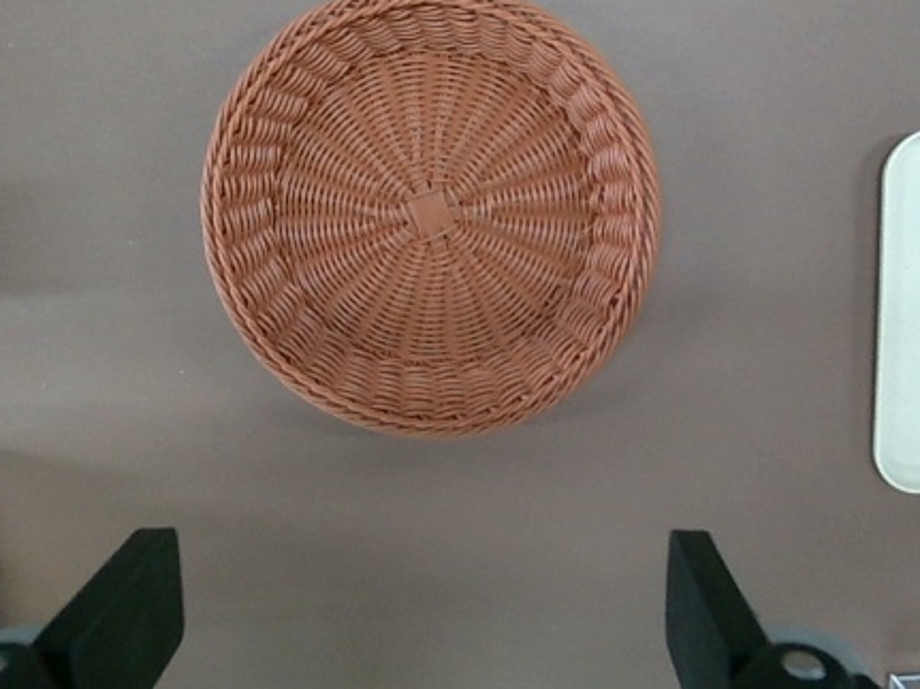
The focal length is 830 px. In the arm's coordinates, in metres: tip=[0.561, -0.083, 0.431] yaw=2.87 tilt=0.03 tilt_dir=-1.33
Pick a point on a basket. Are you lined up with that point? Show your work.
Basket: pixel (427, 207)
Where the gripper would land: (481, 270)
Offset right in the picture ≈ -0.036 m
Offset up in the picture ≈ 0.045 m
Picture right, in the arm's axes = (cos(yaw), sin(yaw)) = (cos(2.87), sin(2.87)) = (-0.963, 0.268)
Picture up, in the arm's axes = (-sin(yaw), cos(yaw)) = (-0.268, -0.963)
Move = offset right × picture right + offset up × picture up = -0.036 × (-0.963, 0.268) + 0.045 × (-0.268, -0.963) = (0.023, -0.053) m
Goal = tip + move = (0.561, -0.083) + (0.023, -0.053) = (0.584, -0.136) m
Length of the move = √(0.023² + (-0.053)²) = 0.058 m
Lined up (within 0.02 m)? 0.058 ≥ 0.02, so no
